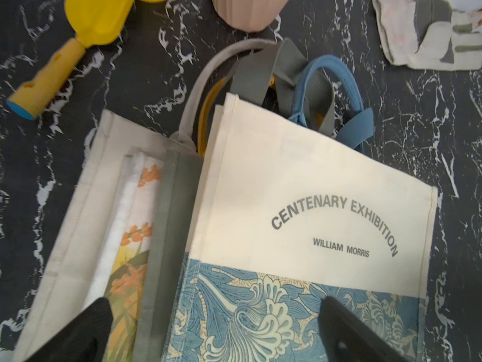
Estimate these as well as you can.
### Current distance from fingertips to the yellow scoop at (x=96, y=18) (centimetres)? Return JSON.
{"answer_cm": 32.3}

